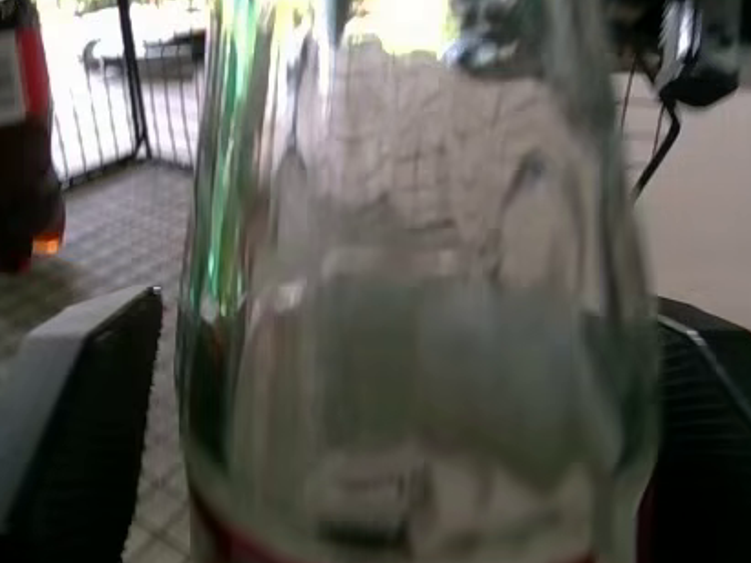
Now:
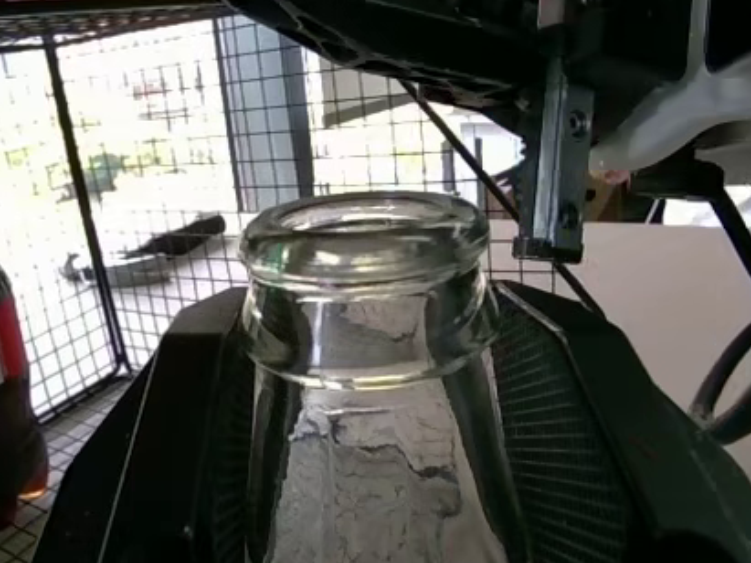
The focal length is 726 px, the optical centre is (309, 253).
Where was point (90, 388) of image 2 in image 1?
[108, 166]
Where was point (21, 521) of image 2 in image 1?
[34, 273]
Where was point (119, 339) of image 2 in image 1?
[142, 119]
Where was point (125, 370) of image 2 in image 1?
[144, 152]
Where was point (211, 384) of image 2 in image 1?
on the gripper
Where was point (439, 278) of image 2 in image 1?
moved
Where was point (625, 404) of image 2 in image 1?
on the gripper
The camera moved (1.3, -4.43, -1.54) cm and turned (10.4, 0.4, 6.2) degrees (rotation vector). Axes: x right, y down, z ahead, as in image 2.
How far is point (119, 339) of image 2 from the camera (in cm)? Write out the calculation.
In image 1: (142, 119)
Lens distortion: small
With the camera's turn undone = (142, 119) rotated by (-10.4, -0.4, -6.2) degrees = (133, 271)
Shift in y = 271 − 339 = -68 px
Pixels from centre = 271 − 253 = 18 px
Depth = (focal length × move down − pixels from centre × move ahead) ÷ shift = (726 × (-4.43) − 18 × (-1.54)) ÷ (-68) = (-3216.18 − (-27.72)) ÷ (-68) = -3188.46 ÷ (-68) = 46.9 cm
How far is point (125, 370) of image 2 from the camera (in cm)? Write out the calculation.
In image 1: (144, 152)
Lens distortion: small
With the camera's turn undone = (144, 152) rotated by (-10.4, -0.4, -6.2) degrees = (137, 303)
Shift in y = 303 − 370 = -67 px
Pixels from centre = 303 − 253 = 50 px
Depth = (focal length × move down − pixels from centre × move ahead) ÷ shift = (726 × (-4.43) − 50 × (-1.54)) ÷ (-67) = (-3216.18 − (-77)) ÷ (-67) = -3139.18 ÷ (-67) = 46.9 cm
